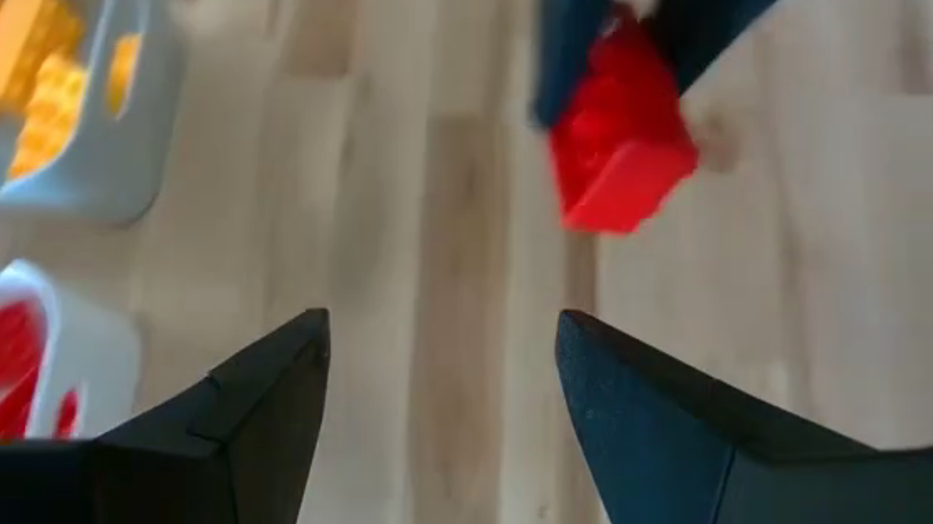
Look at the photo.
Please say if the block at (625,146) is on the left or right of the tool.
right
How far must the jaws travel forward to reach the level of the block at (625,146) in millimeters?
30
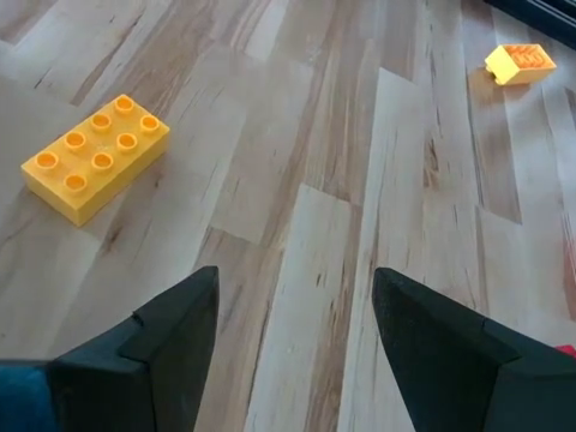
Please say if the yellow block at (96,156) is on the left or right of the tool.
left
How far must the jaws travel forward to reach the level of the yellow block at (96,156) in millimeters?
78
